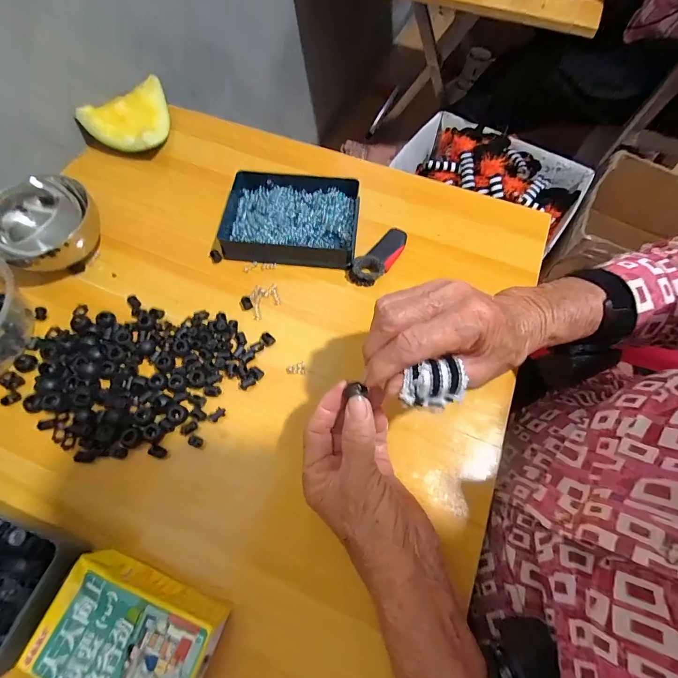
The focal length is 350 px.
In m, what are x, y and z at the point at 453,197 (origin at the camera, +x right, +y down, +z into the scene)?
(0.143, -0.176, 0.439)

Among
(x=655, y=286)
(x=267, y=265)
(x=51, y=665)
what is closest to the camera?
(x=51, y=665)

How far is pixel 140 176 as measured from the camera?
45.7cm

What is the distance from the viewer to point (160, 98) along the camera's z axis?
471 millimetres

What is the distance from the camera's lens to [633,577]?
184 millimetres

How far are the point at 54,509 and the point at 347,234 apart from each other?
37.2cm

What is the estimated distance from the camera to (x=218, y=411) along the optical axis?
320 mm

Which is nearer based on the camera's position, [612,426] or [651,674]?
[651,674]

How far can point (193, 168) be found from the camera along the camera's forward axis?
1.516 feet

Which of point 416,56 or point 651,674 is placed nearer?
point 651,674

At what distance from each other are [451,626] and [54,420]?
0.36m

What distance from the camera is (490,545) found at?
299mm

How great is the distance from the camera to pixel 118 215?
42.7 cm

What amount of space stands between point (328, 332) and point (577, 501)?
0.793 ft

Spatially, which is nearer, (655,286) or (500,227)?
(655,286)

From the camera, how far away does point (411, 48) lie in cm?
158.5

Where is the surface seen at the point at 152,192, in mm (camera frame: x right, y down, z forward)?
(-235, -185, 444)

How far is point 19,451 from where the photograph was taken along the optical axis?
1.022 ft

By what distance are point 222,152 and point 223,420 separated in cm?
36.4

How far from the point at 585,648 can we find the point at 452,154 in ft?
2.78

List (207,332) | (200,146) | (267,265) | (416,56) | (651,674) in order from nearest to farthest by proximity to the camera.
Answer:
(651,674), (207,332), (267,265), (200,146), (416,56)

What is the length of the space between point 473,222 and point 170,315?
1.183 feet

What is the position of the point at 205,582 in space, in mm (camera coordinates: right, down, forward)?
(-101, 184, 267)
